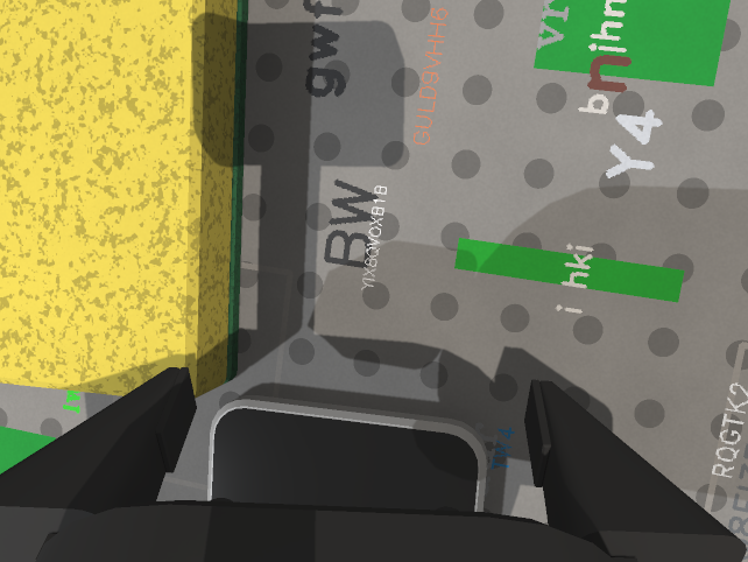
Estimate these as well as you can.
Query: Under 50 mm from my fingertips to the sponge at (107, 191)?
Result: No.
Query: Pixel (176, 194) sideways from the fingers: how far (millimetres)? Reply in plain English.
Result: The left-right offset of pixel (176, 194) with respect to the end effector is 42 mm to the left.
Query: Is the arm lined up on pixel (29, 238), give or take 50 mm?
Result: No.
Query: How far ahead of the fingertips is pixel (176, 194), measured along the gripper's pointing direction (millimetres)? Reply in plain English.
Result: Only counting the approach direction, pixel (176, 194) is forward of the fingertip plane by 27 mm.
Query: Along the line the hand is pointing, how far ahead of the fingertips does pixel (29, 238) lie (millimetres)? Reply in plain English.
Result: The along-axis distance from the fingertips to pixel (29, 238) works out to 26 mm.
